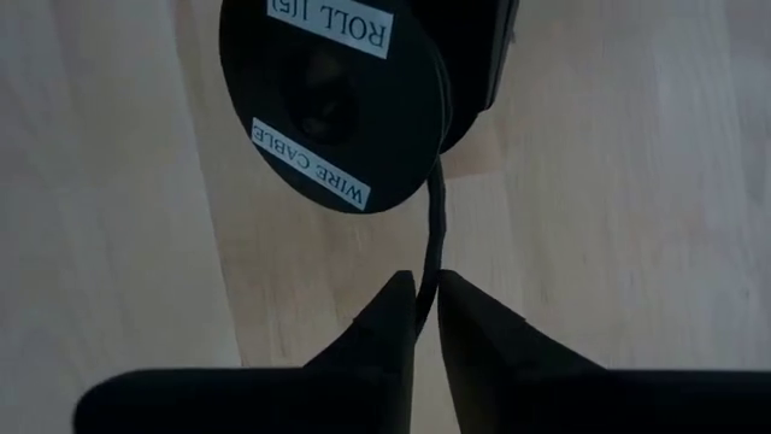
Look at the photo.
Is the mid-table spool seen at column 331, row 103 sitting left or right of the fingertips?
Left
